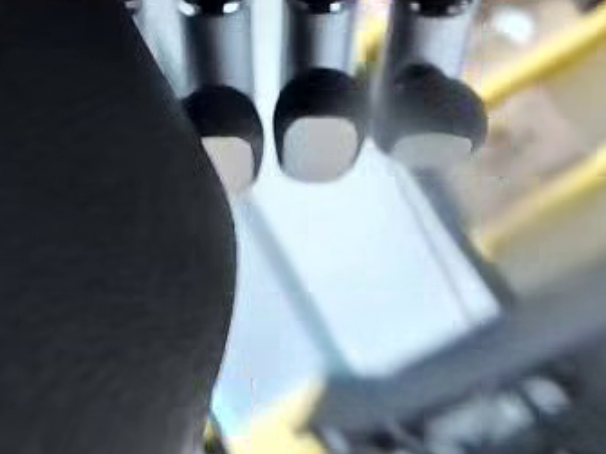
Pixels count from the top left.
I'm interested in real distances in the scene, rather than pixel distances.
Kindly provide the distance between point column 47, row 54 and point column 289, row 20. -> 6.9 cm
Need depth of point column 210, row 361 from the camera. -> 8.0 cm
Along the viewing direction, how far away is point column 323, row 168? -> 12.6 cm
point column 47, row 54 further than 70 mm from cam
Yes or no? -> no
